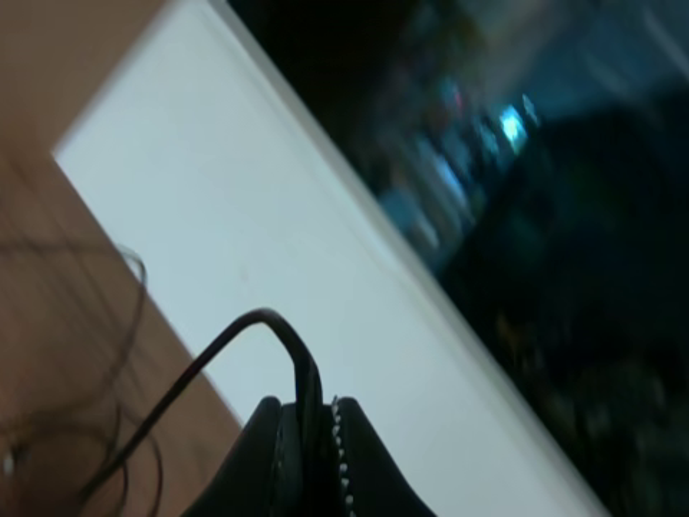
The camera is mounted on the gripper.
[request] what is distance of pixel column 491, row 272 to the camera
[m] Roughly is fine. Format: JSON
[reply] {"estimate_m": 2.45}
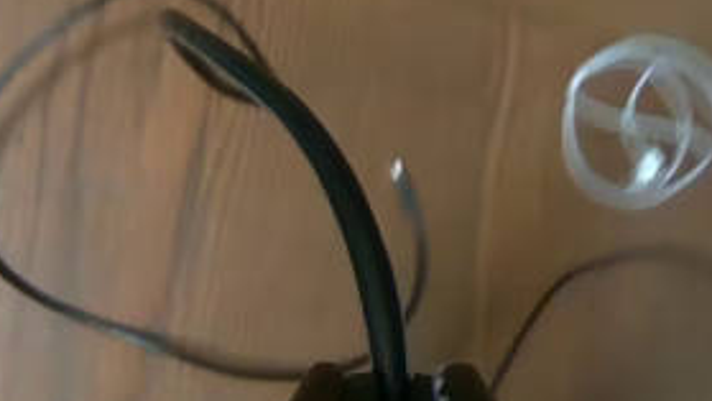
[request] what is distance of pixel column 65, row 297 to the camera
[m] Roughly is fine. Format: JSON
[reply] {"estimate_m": 0.45}
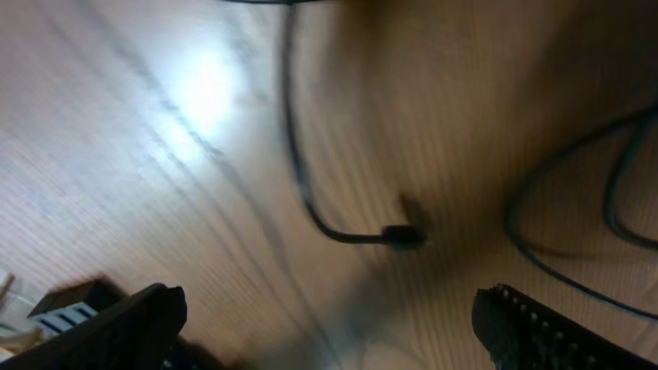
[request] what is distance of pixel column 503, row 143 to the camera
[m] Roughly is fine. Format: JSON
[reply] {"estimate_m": 0.18}
